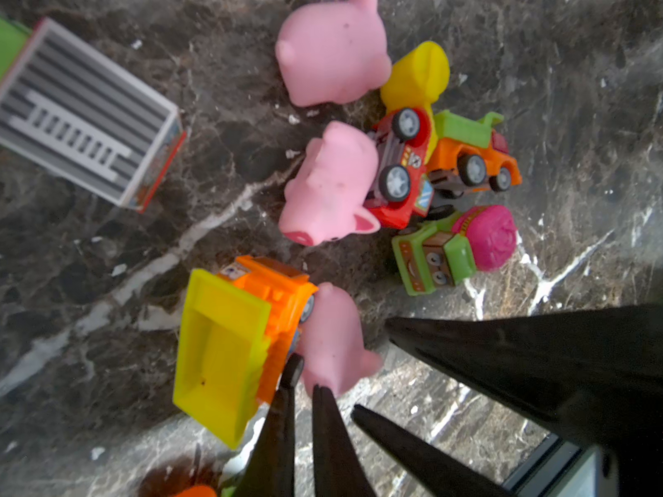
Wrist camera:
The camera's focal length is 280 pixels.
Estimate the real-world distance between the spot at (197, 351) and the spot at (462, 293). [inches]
Somewhere around 6.0 inches.

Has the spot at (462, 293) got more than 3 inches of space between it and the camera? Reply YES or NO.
YES

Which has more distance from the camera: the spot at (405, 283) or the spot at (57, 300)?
The spot at (405, 283) lies farther out.

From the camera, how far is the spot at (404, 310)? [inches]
About 6.2 inches.

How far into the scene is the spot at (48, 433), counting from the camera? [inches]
3.4 inches, roughly.

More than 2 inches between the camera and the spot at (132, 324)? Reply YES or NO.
YES

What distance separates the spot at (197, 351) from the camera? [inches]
Depth: 3.2 inches.

